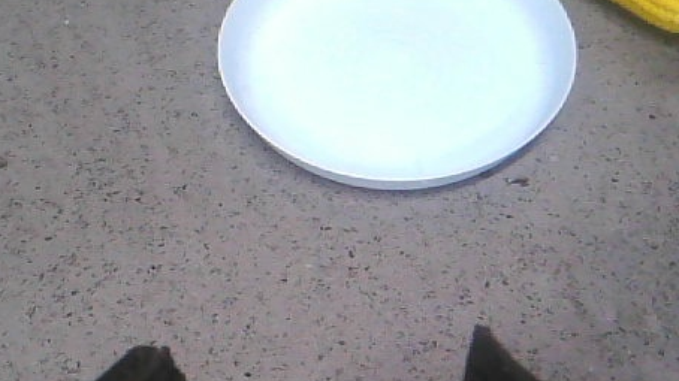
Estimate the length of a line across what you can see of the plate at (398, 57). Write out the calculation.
Real size ≈ 18.1 cm
Edges: (219, 59), (575, 59)
Size in pixels = 575 − 219 = 356 px
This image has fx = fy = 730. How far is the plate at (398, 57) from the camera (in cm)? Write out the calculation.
Distance from the camera = focal length × real size / size in pixels = 730 × 18.1 / 356 = 37.1 cm
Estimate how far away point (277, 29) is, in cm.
40.7
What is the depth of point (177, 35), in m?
0.417
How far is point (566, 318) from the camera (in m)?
0.313
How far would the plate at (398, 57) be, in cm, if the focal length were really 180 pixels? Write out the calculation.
Distance from the camera = focal length × real size / size in pixels = 180 × 18.1 / 356 = 9.2 cm
